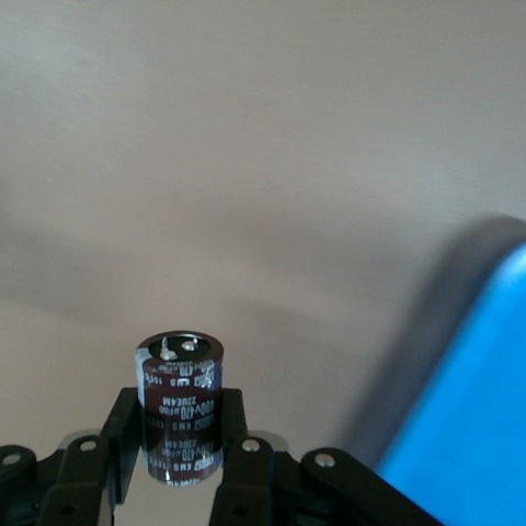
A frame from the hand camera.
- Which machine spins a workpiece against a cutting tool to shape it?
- A lathe
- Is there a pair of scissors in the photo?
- No, there isn't.
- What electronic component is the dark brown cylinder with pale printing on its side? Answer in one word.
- Capacitor
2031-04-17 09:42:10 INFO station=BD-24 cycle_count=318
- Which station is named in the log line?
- The station is BD-24.
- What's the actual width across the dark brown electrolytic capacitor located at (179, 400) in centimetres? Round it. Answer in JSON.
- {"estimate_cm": 3}
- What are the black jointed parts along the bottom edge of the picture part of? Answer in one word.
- Gripper
